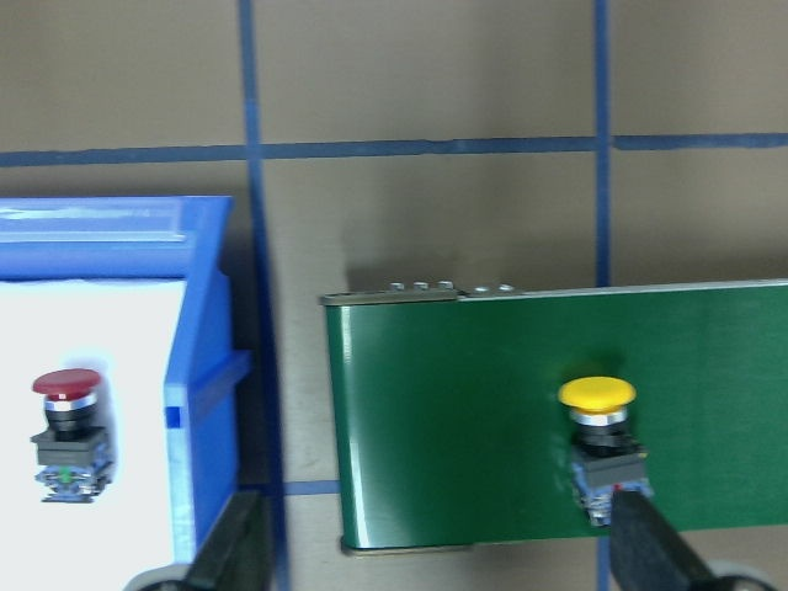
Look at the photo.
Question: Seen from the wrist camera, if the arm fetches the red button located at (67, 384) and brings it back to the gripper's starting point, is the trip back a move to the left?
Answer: no

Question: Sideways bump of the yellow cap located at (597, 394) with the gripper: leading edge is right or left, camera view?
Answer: right

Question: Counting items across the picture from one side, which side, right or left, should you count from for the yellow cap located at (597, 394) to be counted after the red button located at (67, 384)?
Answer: left

